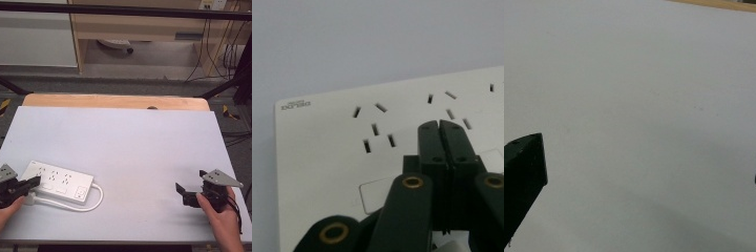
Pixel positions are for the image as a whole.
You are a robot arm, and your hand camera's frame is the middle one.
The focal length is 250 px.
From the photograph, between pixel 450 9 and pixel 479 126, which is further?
pixel 450 9

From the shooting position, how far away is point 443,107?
0.14 m

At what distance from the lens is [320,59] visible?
0.21 metres

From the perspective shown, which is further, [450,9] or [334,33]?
[450,9]

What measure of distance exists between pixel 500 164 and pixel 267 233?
118mm

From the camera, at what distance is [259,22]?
241mm

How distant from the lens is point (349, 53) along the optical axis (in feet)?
0.70

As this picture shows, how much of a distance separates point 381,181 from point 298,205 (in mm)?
35

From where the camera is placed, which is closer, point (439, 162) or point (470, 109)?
point (439, 162)

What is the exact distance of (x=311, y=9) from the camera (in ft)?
0.84

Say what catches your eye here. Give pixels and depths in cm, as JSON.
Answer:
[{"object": "power strip", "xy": [490, 126], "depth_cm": 13.4}]

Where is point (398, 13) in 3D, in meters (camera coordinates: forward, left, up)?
(0.260, -0.022, 0.117)

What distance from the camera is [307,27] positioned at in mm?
238

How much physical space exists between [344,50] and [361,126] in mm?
107

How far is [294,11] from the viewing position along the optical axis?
254 millimetres

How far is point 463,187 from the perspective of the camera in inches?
2.96

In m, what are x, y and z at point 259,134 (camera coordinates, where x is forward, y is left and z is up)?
(0.163, 0.071, -0.005)

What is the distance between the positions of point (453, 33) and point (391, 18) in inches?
2.54
